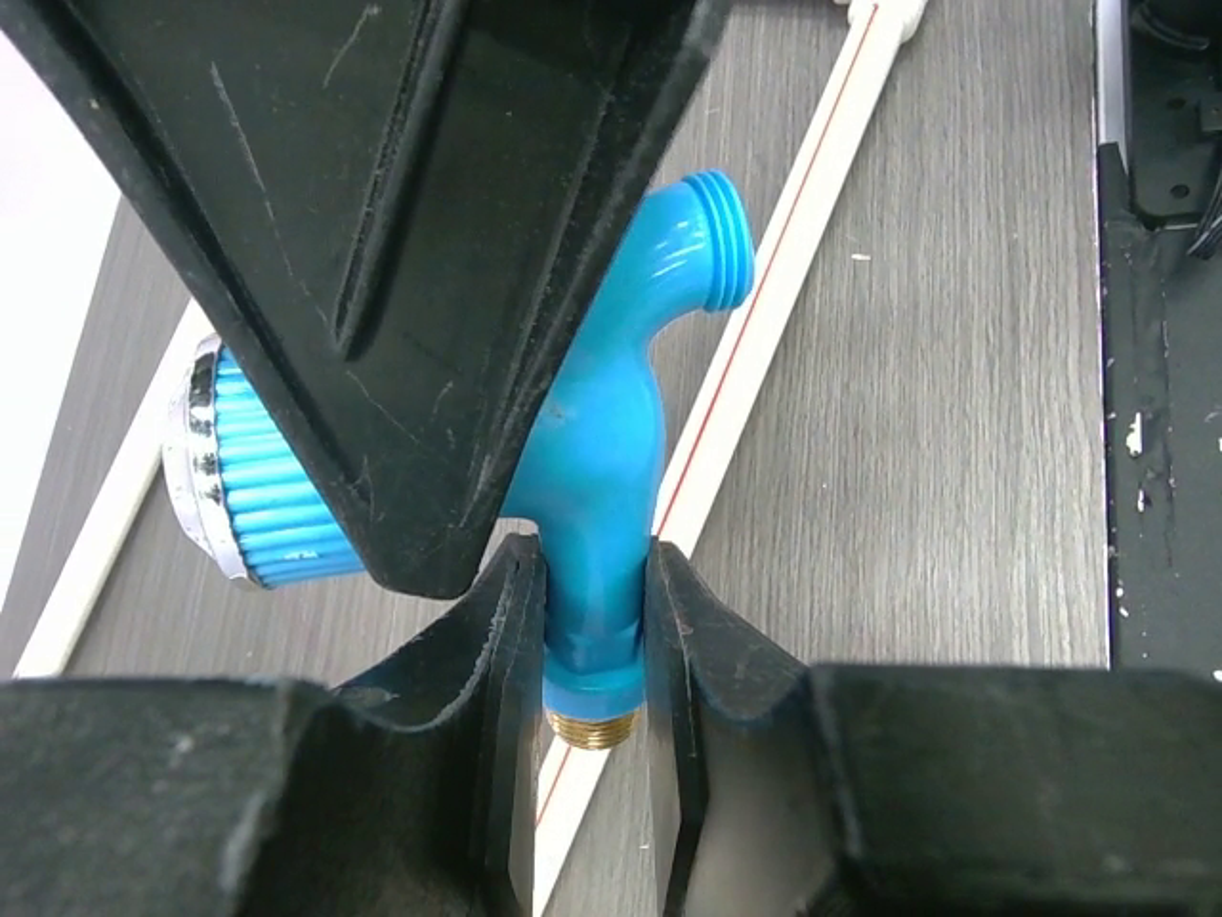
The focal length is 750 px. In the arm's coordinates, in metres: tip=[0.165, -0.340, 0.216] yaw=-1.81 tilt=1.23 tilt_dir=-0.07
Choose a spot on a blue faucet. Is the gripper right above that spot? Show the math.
Blue faucet: at (587, 478)
Where the gripper would land: (596, 554)
Gap right in the picture ≈ 0.016 m
Gap up in the picture ≈ 0.004 m
Picture right, in the arm's axes = (cos(yaw), sin(yaw)) = (cos(-1.81), sin(-1.81)) = (-0.237, -0.972)
Picture up, in the arm's axes = (-sin(yaw), cos(yaw)) = (0.972, -0.237)
Move = gap right × picture right + gap up × picture up = 0.016 × (-0.237, -0.972) + 0.004 × (0.972, -0.237) = (0.000, -0.017) m
Target = tip + move = (0.165, -0.340) + (0.000, -0.017) = (0.165, -0.357) m
Length of the move = √(0.000² + (-0.017)²) = 0.017 m
Lined up (within 0.02 m)? 0.017 < 0.02, so yes
